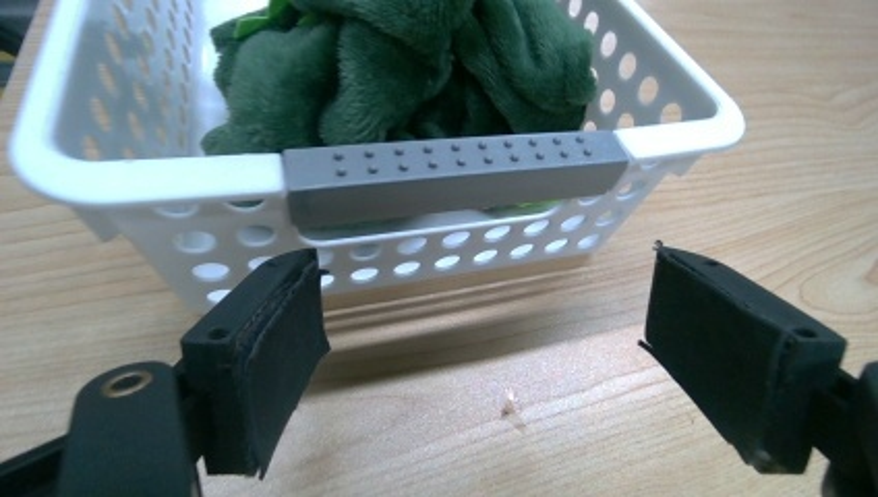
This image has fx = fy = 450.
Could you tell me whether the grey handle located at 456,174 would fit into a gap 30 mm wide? yes
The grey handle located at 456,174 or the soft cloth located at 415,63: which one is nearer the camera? grey handle
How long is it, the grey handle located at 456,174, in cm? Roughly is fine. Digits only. 8
